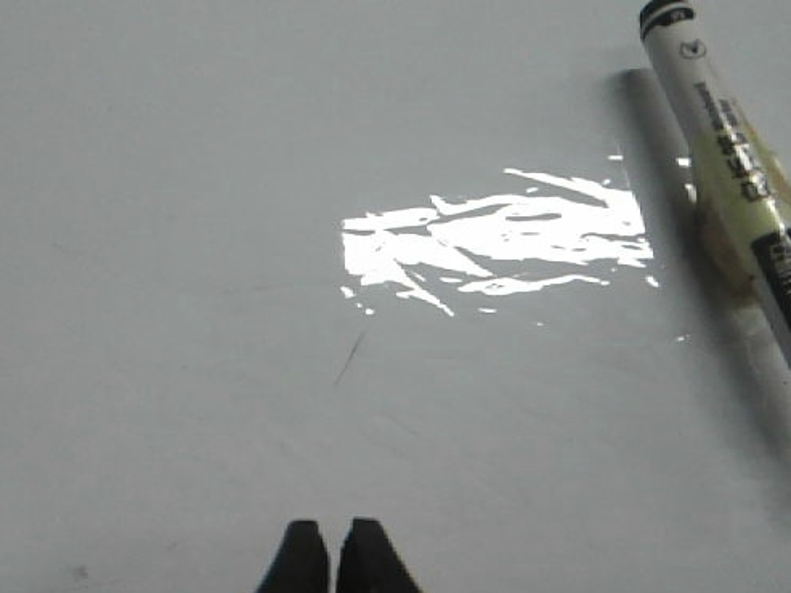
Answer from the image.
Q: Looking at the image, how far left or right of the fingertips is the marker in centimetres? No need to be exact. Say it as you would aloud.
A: eleven centimetres right
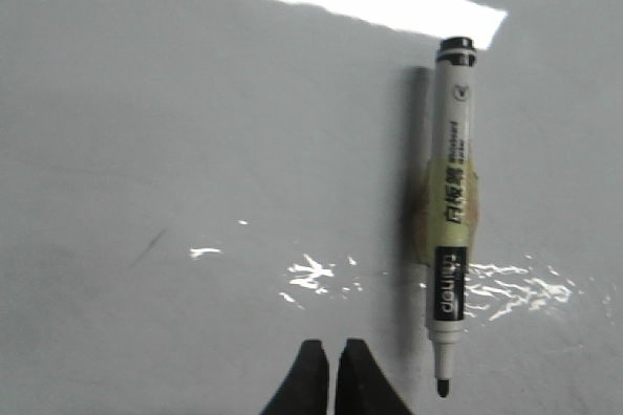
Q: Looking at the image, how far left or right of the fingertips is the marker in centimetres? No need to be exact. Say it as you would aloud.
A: five centimetres right
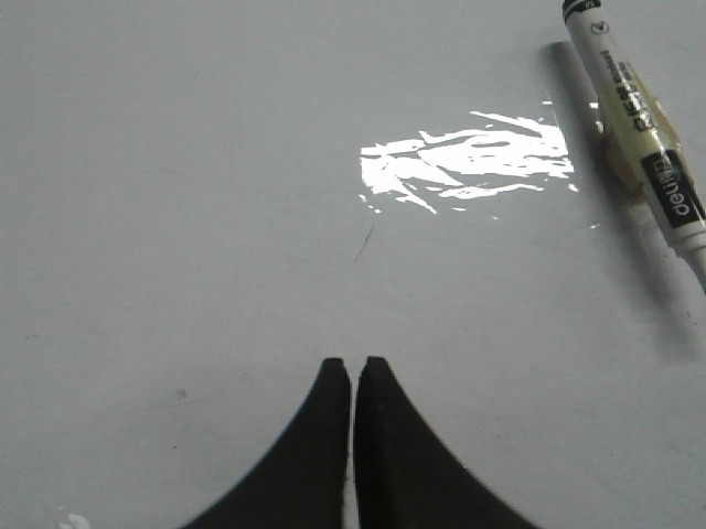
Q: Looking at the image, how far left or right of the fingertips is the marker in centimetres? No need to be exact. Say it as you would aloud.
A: eleven centimetres right
